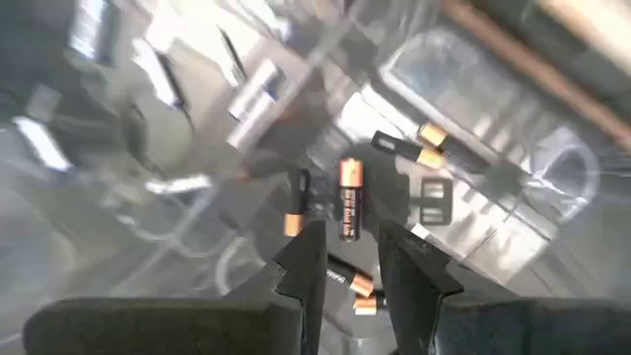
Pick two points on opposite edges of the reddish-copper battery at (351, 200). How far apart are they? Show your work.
Real size ≈ 5.0 cm
Endpoints: (351, 158), (351, 241)
Apparent size = 241 − 158 = 83 px
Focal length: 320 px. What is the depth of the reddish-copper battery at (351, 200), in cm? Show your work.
Distance from the camera = focal length × real size / apparent size = 320 × 5.0 / 83 = 19.3 cm
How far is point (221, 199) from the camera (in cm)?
21.6
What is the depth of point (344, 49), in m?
0.198
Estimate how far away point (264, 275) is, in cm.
6.8
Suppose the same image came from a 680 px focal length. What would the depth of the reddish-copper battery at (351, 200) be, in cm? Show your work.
Distance from the camera = focal length × real size / apparent size = 680 × 5.0 / 83 = 41.0 cm
